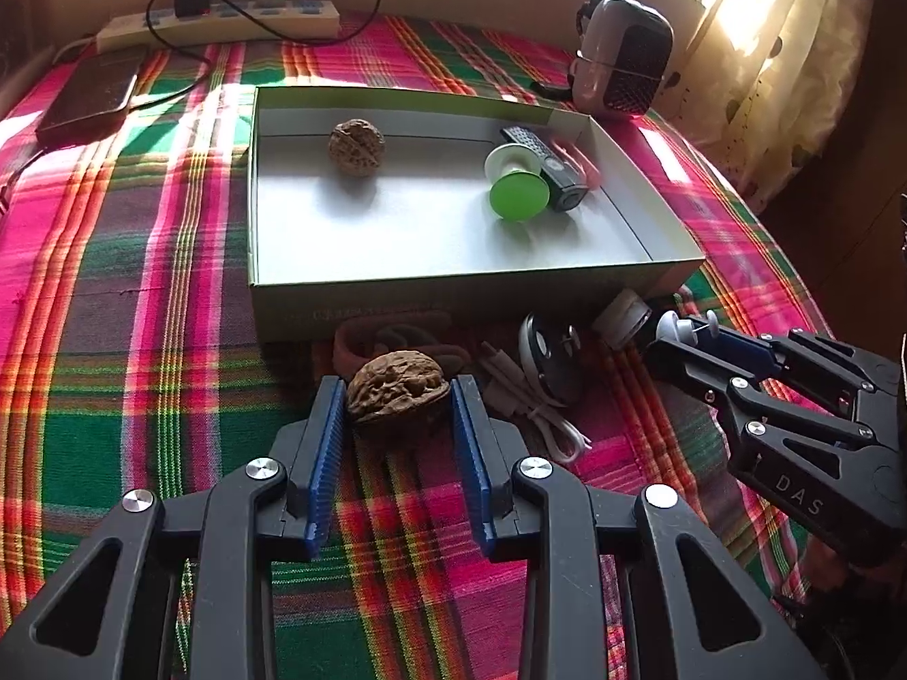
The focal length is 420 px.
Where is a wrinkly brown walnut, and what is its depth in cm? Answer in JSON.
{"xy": [396, 388], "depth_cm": 11.0}
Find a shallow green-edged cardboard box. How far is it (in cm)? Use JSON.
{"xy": [465, 288], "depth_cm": 15.5}
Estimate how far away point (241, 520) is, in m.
0.06
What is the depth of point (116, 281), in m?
0.16
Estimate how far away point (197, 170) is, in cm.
21.2
